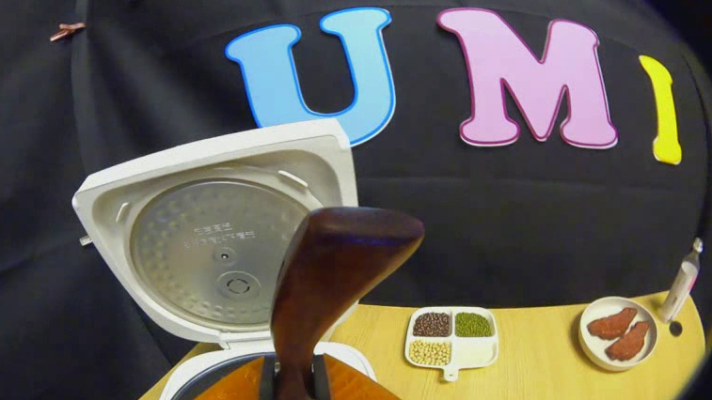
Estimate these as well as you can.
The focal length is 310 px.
Measured in 3D, the distance from point (x=529, y=318) to point (x=198, y=374) is 0.560 m.
Seen from the camera, of point (x=472, y=84) and point (x=297, y=173) the further one is point (x=472, y=84).
From the lens, point (x=338, y=80) is about 0.546 m away.
Point (x=198, y=374) sits 0.244 m from the camera.
Point (x=507, y=55) is at a depth of 0.468 m.
Between point (x=529, y=318) and point (x=93, y=126), the object deeper in the scene is point (x=93, y=126).
